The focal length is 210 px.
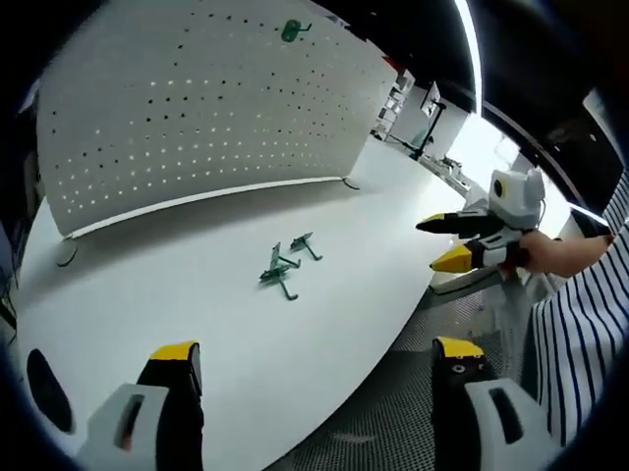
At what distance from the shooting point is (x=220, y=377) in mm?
154

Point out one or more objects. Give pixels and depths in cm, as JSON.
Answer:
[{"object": "white tabletop", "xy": [197, 324], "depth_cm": 18.3}]

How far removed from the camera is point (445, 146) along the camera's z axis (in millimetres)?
3940

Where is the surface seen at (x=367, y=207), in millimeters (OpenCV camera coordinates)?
(130, -94, 513)

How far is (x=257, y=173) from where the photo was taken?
377mm

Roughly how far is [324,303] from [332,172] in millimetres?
390

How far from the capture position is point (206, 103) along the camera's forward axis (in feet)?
0.699

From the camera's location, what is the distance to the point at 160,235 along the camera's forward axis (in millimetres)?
240

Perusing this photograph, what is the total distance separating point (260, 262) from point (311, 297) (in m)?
0.083

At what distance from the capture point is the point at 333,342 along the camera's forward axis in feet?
0.738

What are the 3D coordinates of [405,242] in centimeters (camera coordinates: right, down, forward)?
(20.8, -0.4, 45.3)

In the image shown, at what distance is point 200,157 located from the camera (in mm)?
270

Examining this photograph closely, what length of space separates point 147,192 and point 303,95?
31.3 cm

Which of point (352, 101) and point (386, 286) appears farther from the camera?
point (352, 101)

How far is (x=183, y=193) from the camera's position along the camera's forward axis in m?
0.291

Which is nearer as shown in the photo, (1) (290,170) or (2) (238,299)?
(2) (238,299)

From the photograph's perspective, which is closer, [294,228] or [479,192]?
[294,228]

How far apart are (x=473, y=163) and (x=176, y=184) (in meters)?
5.596
